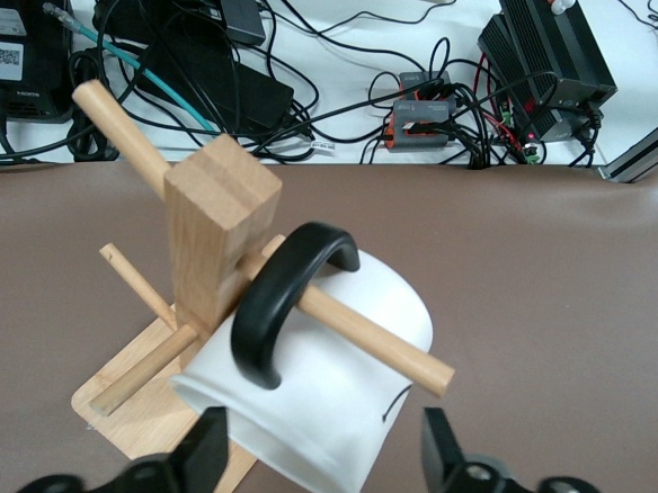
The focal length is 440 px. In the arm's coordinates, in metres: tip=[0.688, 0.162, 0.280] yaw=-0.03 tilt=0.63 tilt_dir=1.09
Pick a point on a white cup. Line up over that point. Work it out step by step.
White cup: at (319, 427)
Going straight down, the gripper lands at: (324, 438)
Gap right in the picture: about -0.003 m
Gap up in the picture: about 0.003 m
Picture right, in the arm's axes = (cos(yaw), sin(yaw)) = (cos(-0.03), sin(-0.03)) = (1.000, -0.030)
Picture up, in the arm's axes = (-sin(yaw), cos(yaw)) = (0.030, 1.000)
Move = gap right * picture right + gap up * picture up = -0.003 * (1.000, -0.030) + 0.003 * (0.030, 1.000) = (-0.003, 0.003) m
New position = tip + move = (0.688, 0.162) + (-0.003, 0.003) = (0.685, 0.165) m
Length of the move = sqrt((-0.003)^2 + 0.003^2) = 0.004 m
Lined up before the move (within 0.02 m)? 0.004 < 0.02, so yes
